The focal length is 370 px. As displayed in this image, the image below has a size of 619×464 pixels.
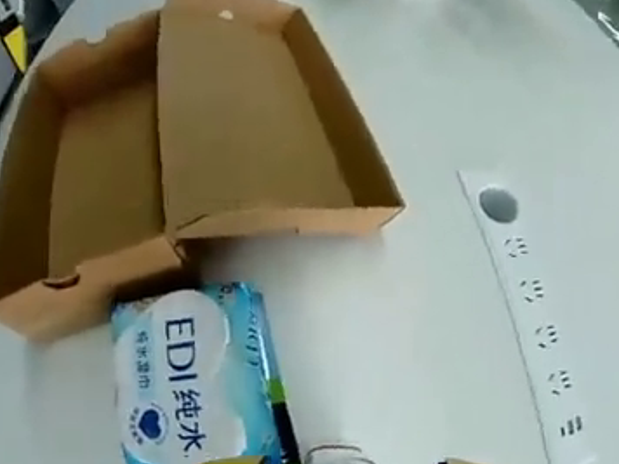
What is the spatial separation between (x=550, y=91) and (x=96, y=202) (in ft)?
1.853

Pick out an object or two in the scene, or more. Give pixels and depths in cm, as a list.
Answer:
- box [126,174]: 31.8 cm

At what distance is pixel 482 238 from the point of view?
11.61 inches

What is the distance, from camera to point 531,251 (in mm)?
291

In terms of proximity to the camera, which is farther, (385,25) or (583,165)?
(385,25)

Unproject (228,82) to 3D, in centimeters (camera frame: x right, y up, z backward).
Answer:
(-7.2, 13.1, -29.7)

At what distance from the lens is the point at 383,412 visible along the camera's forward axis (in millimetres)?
230

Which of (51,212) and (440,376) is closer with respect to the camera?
(440,376)

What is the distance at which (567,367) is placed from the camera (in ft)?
0.788

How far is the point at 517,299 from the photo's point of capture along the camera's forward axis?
269 mm

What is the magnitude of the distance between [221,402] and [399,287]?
16.0cm

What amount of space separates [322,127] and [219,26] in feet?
0.549

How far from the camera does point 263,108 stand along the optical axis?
304mm

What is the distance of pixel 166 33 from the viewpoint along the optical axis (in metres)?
0.290

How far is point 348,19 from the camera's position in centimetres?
45.0

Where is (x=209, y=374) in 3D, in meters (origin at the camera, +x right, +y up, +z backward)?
(-0.055, -0.074, -0.182)

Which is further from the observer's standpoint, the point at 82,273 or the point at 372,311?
the point at 372,311

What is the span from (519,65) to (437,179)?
0.947ft
